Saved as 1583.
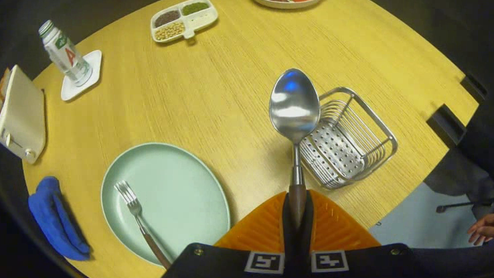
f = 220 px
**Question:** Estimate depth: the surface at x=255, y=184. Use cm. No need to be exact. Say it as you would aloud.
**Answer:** thirty centimetres

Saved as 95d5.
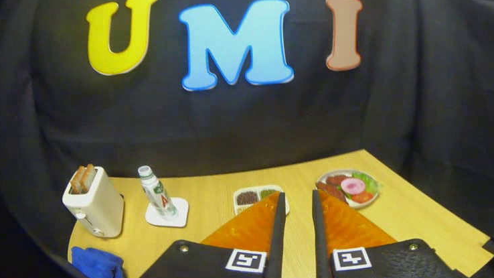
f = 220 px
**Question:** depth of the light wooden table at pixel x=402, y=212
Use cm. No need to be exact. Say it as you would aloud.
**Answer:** forty-nine centimetres

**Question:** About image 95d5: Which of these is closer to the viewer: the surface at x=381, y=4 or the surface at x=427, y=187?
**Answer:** the surface at x=381, y=4

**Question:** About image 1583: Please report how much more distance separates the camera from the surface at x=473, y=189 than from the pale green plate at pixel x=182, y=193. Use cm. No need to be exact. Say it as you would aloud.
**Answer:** fifty centimetres

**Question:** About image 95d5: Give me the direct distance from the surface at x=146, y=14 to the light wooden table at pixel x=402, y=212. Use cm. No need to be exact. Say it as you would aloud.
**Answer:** one hundred four centimetres

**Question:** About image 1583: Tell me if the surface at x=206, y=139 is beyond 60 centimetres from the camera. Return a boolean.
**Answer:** false

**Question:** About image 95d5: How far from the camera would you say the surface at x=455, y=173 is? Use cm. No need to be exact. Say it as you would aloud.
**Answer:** fifty-eight centimetres

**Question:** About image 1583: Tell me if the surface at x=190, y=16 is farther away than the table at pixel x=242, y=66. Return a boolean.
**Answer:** true

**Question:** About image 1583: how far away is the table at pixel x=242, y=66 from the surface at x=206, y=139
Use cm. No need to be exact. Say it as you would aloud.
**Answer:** seventeen centimetres

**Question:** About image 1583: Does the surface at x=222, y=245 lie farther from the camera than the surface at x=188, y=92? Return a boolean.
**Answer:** false

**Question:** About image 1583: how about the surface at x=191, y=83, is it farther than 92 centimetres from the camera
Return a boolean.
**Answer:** false

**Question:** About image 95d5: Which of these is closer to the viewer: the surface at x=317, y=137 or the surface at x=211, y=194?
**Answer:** the surface at x=211, y=194

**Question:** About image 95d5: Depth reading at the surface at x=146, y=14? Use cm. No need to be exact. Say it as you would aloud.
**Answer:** fifty-one centimetres

